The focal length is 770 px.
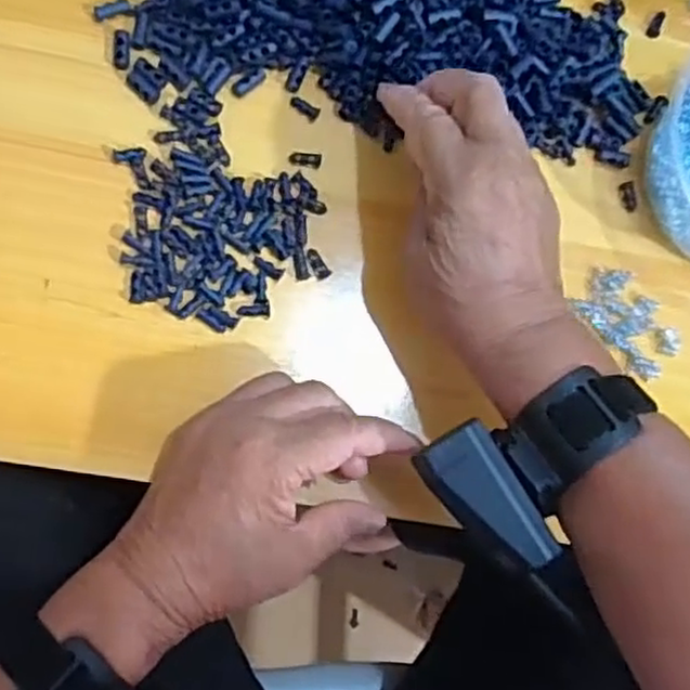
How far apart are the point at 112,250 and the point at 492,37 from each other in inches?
8.98

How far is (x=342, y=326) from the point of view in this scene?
0.398 m

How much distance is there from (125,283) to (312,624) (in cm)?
59.2

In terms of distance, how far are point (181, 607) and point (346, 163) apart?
0.785 feet

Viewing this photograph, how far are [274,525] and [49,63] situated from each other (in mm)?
260

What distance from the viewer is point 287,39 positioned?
1.337 ft

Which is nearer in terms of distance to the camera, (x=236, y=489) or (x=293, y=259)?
(x=236, y=489)

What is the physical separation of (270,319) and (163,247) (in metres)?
0.065

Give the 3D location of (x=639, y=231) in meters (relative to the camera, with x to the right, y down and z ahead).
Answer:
(0.161, -0.062, 0.442)

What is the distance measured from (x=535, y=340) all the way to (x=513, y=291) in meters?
0.025

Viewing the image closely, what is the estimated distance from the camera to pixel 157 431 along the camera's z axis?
0.380 m

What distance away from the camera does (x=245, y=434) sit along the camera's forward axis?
0.344m

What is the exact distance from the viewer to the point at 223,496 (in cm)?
33.3

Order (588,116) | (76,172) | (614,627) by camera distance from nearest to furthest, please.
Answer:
(614,627) → (76,172) → (588,116)

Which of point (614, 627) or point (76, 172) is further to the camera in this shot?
point (76, 172)

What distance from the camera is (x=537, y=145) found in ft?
1.458

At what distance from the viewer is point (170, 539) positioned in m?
0.329

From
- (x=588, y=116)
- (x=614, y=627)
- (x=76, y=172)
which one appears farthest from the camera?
(x=588, y=116)

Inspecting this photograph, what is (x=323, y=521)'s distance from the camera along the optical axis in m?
0.350

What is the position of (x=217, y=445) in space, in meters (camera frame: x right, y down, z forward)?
(-0.059, 0.046, 0.346)

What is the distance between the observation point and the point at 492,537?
0.340 meters

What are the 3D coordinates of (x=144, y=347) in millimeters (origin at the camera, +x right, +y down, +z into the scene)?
(-101, 1, 381)

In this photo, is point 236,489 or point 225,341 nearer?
point 236,489
